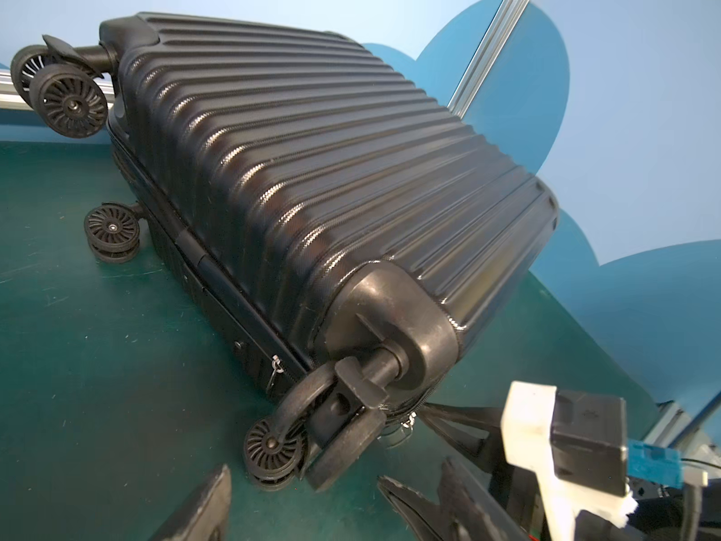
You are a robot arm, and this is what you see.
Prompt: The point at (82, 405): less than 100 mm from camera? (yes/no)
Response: no

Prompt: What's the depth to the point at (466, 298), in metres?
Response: about 0.184 m

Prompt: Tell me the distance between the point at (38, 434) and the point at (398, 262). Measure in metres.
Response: about 0.313 m

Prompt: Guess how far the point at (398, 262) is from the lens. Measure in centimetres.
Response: about 17.5 cm

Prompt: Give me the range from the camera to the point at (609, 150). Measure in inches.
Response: about 20.8 in

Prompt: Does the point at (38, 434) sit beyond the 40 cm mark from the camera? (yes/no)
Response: no

